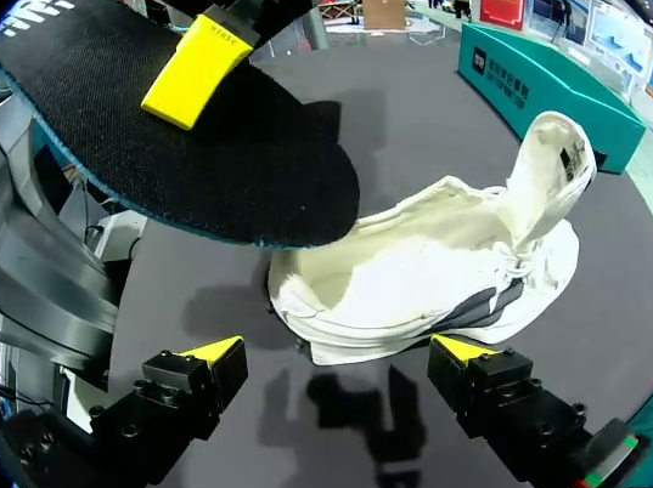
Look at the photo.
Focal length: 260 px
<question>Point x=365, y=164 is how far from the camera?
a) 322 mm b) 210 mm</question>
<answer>a) 322 mm</answer>
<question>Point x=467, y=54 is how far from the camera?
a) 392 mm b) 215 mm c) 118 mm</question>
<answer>a) 392 mm</answer>
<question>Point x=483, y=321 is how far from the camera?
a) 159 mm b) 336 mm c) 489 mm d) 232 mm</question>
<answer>a) 159 mm</answer>
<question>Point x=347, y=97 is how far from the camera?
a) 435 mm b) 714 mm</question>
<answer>a) 435 mm</answer>
